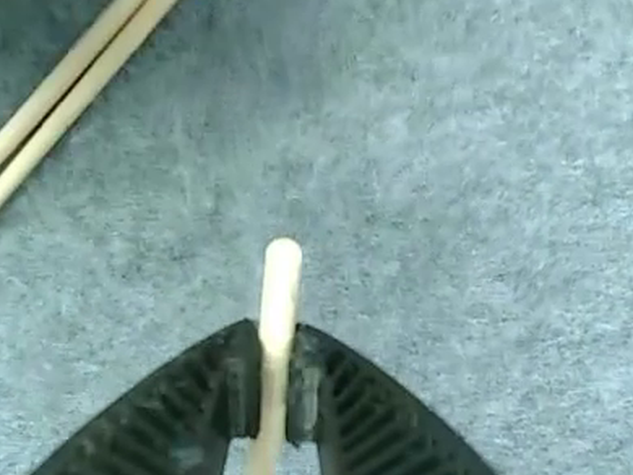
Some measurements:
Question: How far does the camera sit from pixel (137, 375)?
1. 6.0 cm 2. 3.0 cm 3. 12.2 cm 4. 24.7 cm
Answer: 4. 24.7 cm

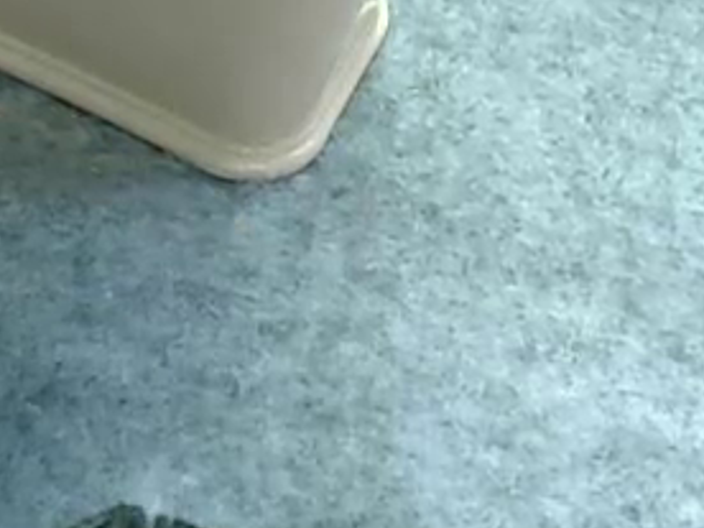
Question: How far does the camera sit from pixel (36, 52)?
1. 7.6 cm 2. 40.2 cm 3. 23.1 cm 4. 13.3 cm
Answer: 3. 23.1 cm

